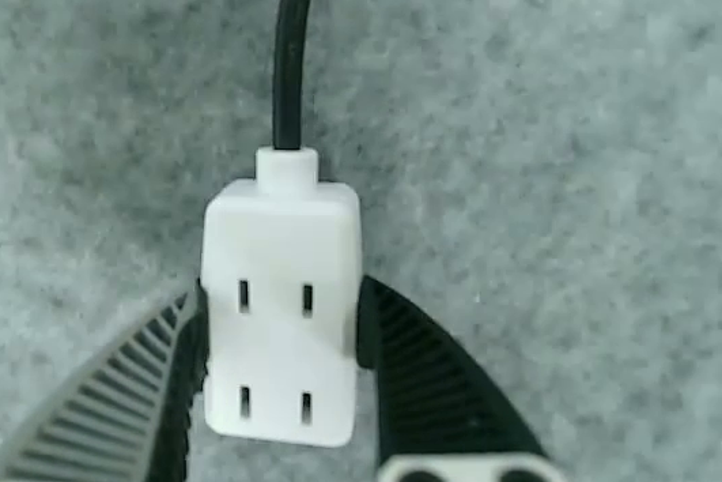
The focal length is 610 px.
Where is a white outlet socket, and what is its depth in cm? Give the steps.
Position in the image: (280, 255)
Edges: (272, 440), (288, 151)
Size in pixels = √((288 − 272)² + (440 − 151)²) = 289 px
True size ≈ 5.5 cm
Depth = focal length × true size / size in pixels = 610 × 5.5 / 289 = 11.6 cm
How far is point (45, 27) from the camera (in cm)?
12.2
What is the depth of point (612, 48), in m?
0.12
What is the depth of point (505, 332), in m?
0.13
